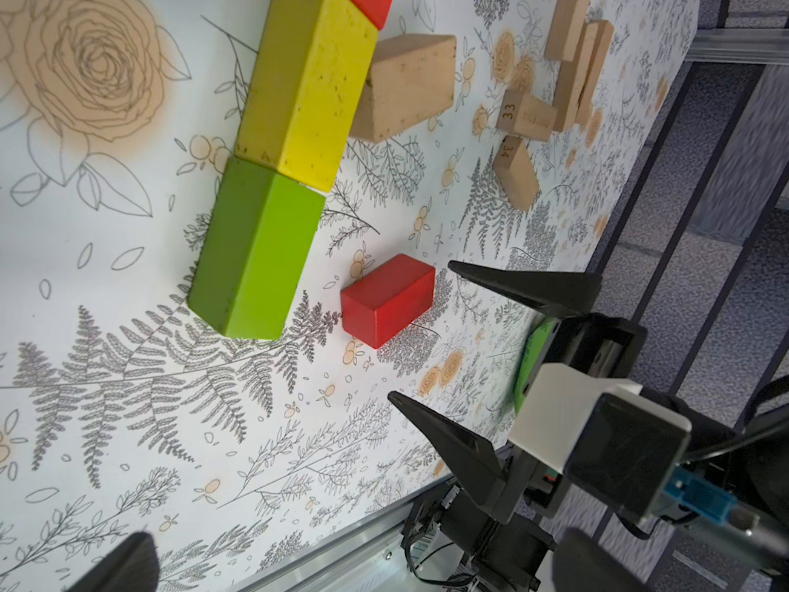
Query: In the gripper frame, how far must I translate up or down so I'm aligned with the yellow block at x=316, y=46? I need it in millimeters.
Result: 102 mm up
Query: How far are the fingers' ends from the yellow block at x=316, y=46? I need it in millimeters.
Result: 143 mm
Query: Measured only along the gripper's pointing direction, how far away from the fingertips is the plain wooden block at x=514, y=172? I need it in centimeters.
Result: 27.3 cm
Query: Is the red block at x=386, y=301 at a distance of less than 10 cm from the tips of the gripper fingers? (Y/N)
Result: N
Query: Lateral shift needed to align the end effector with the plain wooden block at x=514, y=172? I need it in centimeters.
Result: 13.1 cm right
